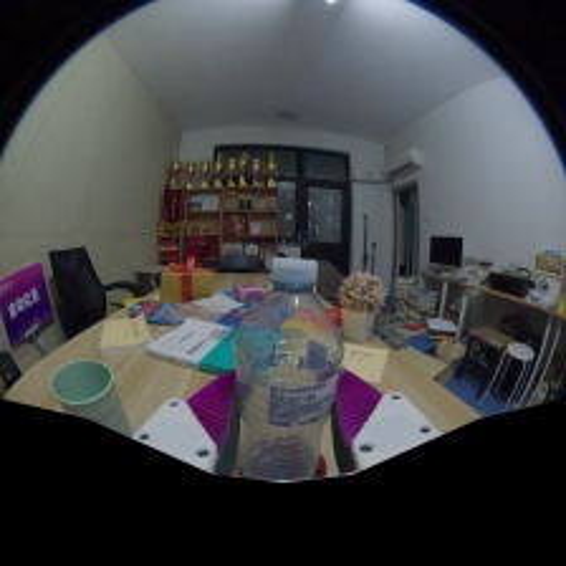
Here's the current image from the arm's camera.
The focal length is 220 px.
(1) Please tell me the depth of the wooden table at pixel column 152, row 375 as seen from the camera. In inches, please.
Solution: 12.4 in.
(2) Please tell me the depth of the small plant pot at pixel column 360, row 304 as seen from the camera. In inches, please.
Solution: 19.8 in.
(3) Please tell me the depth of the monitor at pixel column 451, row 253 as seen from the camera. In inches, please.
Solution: 77.7 in.
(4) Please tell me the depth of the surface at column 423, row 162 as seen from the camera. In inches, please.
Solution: 92.1 in.
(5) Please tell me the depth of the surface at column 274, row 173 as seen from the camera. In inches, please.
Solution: 121.2 in.
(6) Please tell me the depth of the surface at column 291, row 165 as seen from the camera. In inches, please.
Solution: 130.6 in.
